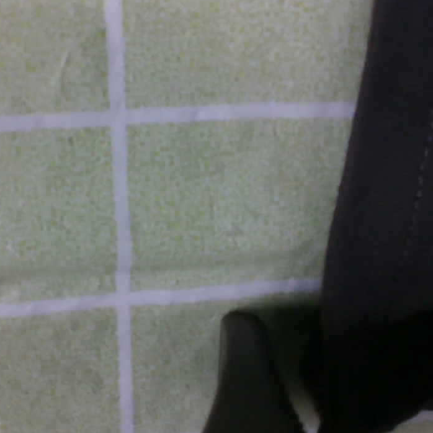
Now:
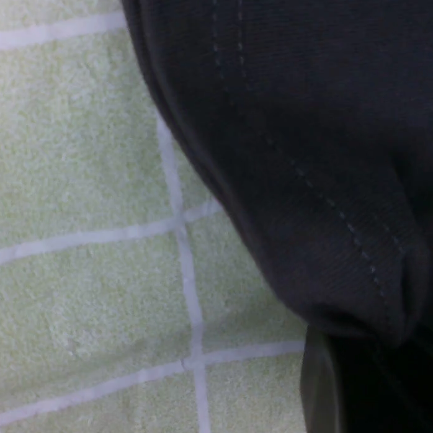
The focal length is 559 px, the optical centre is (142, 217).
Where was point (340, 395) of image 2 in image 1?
on the gripper
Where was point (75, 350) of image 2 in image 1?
[236, 237]
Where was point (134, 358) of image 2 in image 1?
[287, 265]
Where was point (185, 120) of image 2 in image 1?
moved
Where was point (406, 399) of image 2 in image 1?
on the gripper
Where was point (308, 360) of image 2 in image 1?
on the gripper
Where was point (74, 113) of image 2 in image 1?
out of view
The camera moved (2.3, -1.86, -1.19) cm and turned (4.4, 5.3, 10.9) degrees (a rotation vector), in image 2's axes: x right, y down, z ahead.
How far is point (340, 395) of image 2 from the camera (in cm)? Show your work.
Match in image 1: it moves with the camera, so can't triangulate
Estimated depth ≈ 9.0 cm
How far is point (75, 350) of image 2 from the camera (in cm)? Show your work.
Match in image 1: (236, 237)
Lens distortion: small
Corrected for the turn = (236, 237) rotated by (-4.4, -5.3, -10.9) degrees = (190, 266)
Disparity in x = 190 - 75 = 115 px
Pixels from centre = 190 - 142 = 48 px
Depth = (focal length * move right - pixels from centre * move ahead) / disparity = (559 * 2.3 - 48 * (-1.19)) / 115 = (1285.7 - (-57.12)) / 115 = 1342.82 / 115 = 11.7 cm
